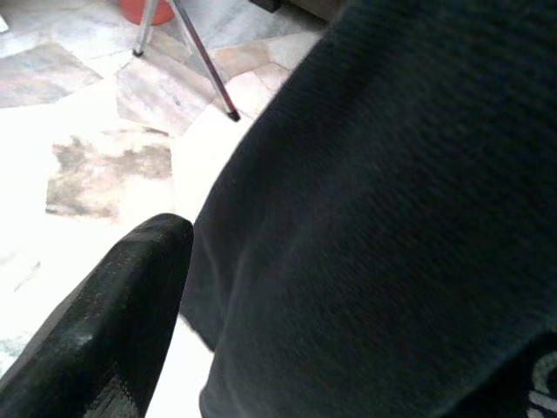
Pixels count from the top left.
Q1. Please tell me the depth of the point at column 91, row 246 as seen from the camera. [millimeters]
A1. 818

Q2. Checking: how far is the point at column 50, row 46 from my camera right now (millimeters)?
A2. 1102

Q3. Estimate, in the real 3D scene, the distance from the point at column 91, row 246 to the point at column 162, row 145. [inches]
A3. 12.6

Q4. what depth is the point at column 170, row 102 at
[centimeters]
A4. 103.2

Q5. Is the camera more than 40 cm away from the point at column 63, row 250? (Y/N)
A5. Y

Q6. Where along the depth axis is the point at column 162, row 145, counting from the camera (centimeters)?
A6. 96.0

